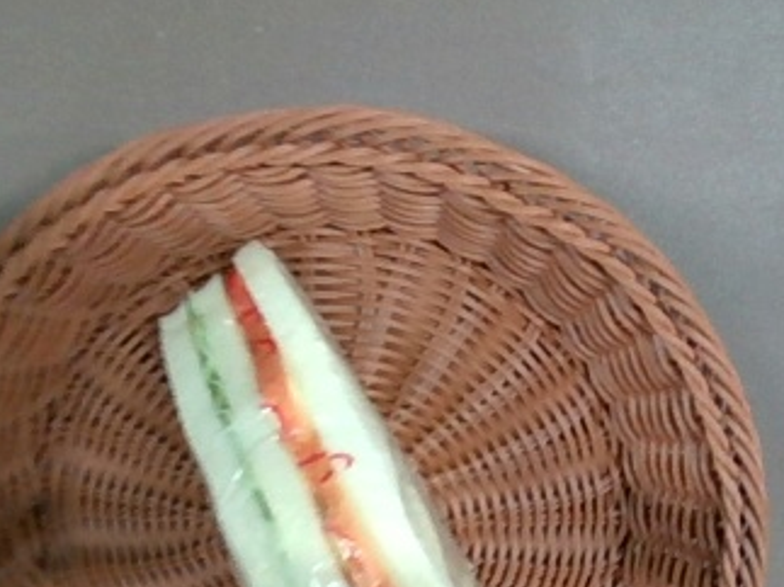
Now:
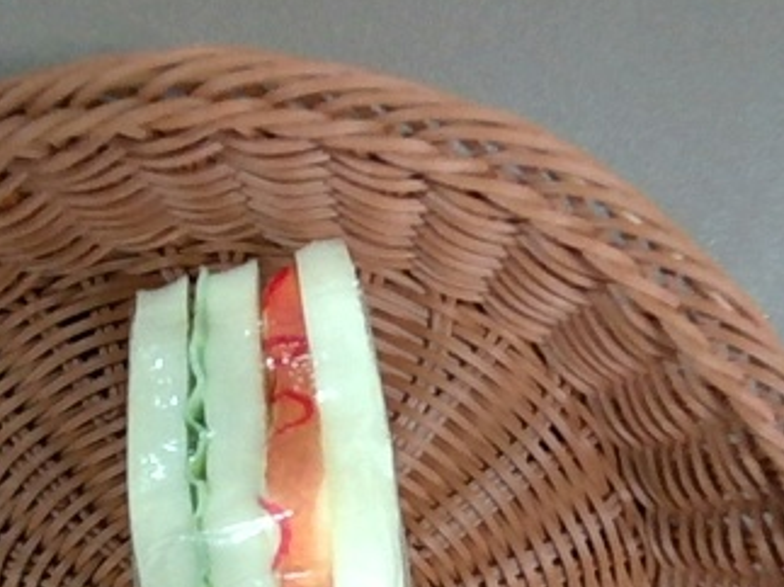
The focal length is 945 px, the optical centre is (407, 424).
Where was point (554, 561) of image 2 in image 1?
[504, 384]
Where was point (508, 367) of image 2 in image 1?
[422, 263]
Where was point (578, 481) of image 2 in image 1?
[501, 323]
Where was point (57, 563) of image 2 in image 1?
[177, 501]
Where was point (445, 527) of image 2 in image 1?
[418, 386]
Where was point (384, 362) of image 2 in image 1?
[336, 291]
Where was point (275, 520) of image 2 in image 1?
[272, 403]
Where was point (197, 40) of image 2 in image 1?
[136, 125]
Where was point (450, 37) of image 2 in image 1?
[299, 55]
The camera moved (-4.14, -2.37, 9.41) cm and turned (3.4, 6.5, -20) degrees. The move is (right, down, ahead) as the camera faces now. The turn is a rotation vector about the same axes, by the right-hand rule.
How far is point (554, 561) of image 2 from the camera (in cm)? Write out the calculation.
Match in image 1: (504, 384)
Lens distortion: small
Without the rotation = (504, 384) rotated by (-3.4, -6.5, 20) degrees = (397, 456)
Parallax in x = 397 - 554 = -157 px
Pixels from centre = 397 - 407 = -10 px
Depth = (focal length * move right - pixels from centre * move ahead) / parallax = (945 * (-4.14) - (-10) * 9.41) / (-157) = (-3912.3 - (-94.1)) / (-157) = -3818.2 / (-157) = 24.3 cm
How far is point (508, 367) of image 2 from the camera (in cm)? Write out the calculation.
Match in image 1: (422, 263)
Lens distortion: small
Without the rotation = (422, 263) rotated by (-3.4, -6.5, 20) degrees = (361, 315)
Parallax in x = 361 - 508 = -147 px
Pixels from centre = 361 - 407 = -46 px
Depth = (focal length * move right - pixels from centre * move ahead) / parallax = (945 * (-4.14) - (-46) * 9.41) / (-147) = (-3912.3 - (-432.86)) / (-147) = -3479.44 / (-147) = 23.7 cm
